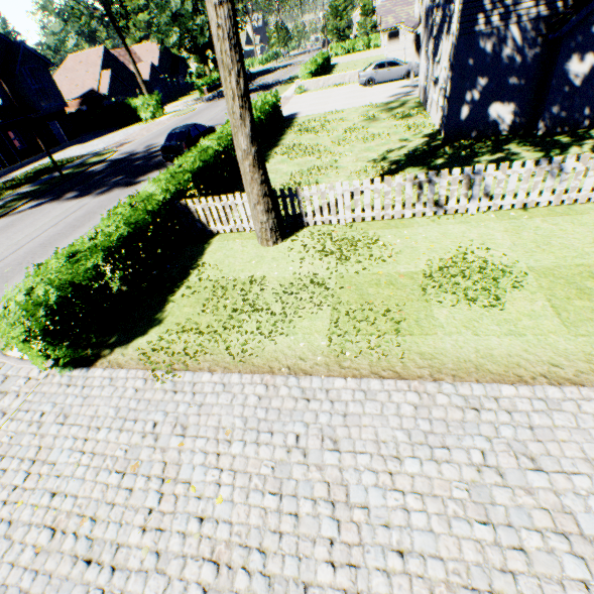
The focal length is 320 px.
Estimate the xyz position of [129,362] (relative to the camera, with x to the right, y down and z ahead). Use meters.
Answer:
(-3.55, 1.39, 6.76)

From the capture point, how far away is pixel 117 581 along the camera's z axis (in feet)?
12.8

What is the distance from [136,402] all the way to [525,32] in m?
16.1

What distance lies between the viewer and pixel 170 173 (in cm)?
1148

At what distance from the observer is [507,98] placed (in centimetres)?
1228

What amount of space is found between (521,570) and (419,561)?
101 cm

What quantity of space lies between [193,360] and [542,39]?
49.8 feet

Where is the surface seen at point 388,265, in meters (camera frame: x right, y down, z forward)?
(2.19, -0.75, 7.77)

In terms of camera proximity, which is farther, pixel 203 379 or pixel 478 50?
pixel 478 50

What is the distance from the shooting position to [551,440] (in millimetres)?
4311

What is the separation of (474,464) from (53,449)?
21.6 ft

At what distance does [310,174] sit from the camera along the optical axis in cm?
1344

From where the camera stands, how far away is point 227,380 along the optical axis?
234 inches

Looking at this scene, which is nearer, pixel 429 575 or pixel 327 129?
pixel 429 575

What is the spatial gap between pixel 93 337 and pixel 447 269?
26.3 feet

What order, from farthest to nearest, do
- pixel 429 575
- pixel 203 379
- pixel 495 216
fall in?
pixel 495 216, pixel 203 379, pixel 429 575

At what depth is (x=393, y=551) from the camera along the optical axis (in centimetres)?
371

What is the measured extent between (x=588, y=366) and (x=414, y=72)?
92.7 ft

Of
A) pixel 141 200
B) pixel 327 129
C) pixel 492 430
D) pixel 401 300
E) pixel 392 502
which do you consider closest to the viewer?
pixel 392 502

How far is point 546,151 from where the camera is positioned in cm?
1110

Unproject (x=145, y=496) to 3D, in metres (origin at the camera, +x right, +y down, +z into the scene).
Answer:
(-2.18, 2.86, 4.61)

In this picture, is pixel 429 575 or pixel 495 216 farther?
pixel 495 216

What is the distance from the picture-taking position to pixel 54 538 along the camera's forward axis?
4.39 meters
